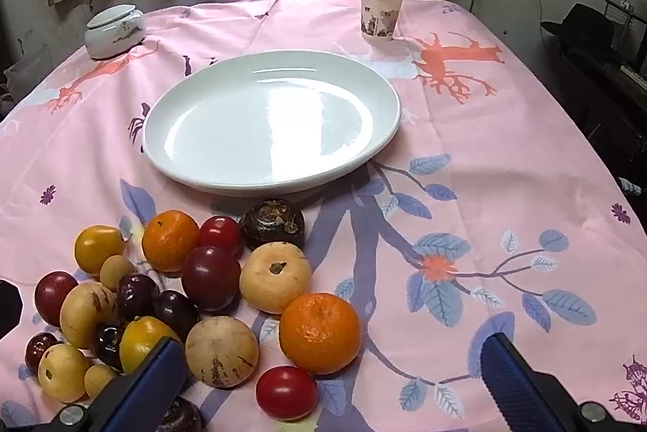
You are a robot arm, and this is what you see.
The paper cup sits 45.2 cm from the camera.
The orange at [321, 329] is approximately 4.4 cm in width.
The z-distance from the camera to the plate is 34.9 cm.
